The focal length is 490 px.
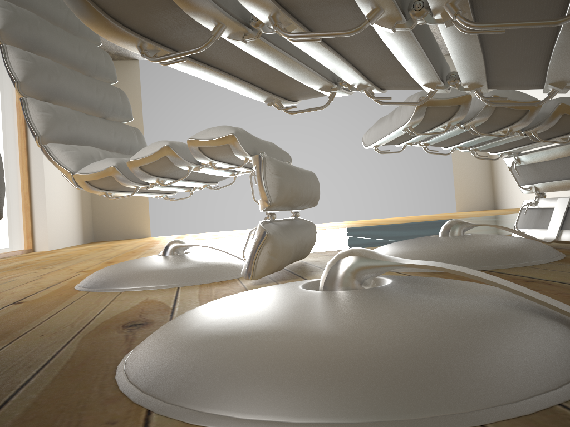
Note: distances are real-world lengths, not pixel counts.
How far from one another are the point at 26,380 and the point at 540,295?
0.56 metres

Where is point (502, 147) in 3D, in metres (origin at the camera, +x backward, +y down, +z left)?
(-1.48, -0.16, -0.65)

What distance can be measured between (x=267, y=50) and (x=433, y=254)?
0.79 m

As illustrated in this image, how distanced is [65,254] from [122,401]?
10.8 feet

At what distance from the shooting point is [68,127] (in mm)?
1365

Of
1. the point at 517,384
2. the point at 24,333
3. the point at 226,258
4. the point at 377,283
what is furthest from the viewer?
the point at 226,258

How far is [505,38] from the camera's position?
0.48 m

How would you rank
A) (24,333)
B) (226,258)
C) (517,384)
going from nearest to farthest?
(517,384), (24,333), (226,258)

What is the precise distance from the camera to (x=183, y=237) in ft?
17.6

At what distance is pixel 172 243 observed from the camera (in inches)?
57.2

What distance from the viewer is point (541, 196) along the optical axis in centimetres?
154

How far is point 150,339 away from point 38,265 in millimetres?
2228

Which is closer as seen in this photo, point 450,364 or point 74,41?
point 450,364

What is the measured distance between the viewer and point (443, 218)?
16.4 ft

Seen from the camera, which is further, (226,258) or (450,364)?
(226,258)

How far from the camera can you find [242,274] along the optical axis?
116 centimetres

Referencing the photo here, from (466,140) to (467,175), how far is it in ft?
21.7

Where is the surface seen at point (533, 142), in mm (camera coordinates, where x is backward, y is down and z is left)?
(-1375, -156, -692)

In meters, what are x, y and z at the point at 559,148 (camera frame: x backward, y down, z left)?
(-1.34, -0.14, -0.74)

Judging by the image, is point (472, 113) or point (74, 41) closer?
point (472, 113)

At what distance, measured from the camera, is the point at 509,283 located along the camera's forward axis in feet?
1.77

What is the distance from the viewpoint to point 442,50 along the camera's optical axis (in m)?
7.43

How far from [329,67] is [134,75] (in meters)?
6.67
